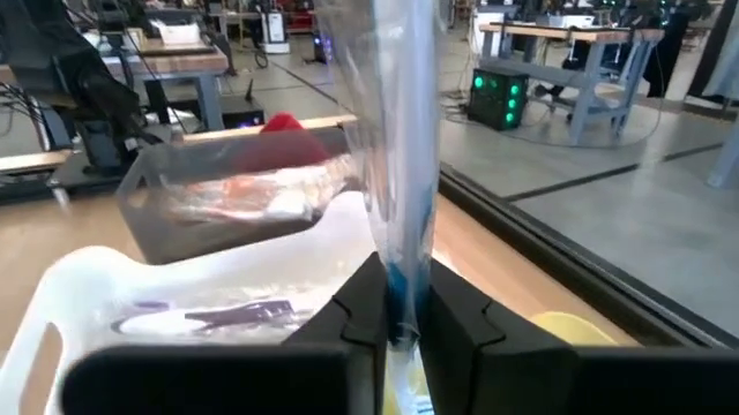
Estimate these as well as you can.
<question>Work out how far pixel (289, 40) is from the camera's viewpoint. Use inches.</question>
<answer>roughly 208.1 in</answer>
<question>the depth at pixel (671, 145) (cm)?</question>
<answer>roughly 303.5 cm</answer>
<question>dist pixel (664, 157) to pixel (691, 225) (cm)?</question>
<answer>roughly 108.3 cm</answer>
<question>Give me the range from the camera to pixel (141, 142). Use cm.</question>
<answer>roughly 48.3 cm</answer>
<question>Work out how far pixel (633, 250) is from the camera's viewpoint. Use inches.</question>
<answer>roughly 71.1 in</answer>
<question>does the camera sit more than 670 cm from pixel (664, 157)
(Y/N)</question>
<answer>N</answer>
